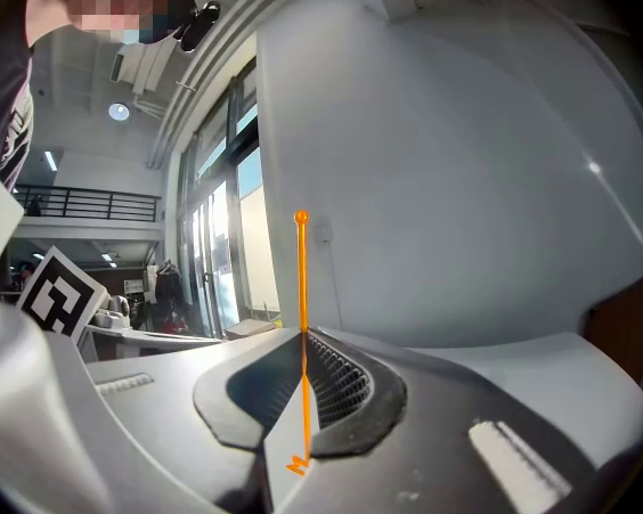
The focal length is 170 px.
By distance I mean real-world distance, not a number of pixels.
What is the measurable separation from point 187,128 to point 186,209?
7.025 ft

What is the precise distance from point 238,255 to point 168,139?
452.5cm

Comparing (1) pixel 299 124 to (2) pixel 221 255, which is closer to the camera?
(1) pixel 299 124

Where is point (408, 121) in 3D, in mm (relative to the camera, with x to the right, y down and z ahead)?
(374, -555, 559)

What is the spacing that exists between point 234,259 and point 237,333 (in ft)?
3.704

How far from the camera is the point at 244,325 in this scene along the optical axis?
0.986 metres

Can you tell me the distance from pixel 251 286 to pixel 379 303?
56.44 inches

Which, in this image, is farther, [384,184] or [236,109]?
[236,109]

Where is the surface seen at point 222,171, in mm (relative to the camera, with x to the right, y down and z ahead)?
(-1282, -1111, 1888)

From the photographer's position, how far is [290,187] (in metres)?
0.934

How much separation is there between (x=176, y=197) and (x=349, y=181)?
4.675m

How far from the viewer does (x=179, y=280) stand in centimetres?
275.6

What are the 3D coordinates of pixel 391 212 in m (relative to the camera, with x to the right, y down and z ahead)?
(0.279, -0.173, 0.647)

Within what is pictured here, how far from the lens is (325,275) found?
0.839 m

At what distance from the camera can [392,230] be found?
65.0cm

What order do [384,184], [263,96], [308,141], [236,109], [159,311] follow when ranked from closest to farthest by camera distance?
[384,184], [308,141], [263,96], [236,109], [159,311]

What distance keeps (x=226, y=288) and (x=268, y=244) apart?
982 millimetres

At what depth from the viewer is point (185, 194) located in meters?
2.886

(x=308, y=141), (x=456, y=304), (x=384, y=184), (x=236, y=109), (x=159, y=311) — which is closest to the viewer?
(x=456, y=304)

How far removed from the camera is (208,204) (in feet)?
7.348

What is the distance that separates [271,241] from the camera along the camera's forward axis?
101.7cm

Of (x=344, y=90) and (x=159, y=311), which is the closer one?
(x=344, y=90)

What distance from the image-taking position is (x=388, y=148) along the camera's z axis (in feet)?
2.049
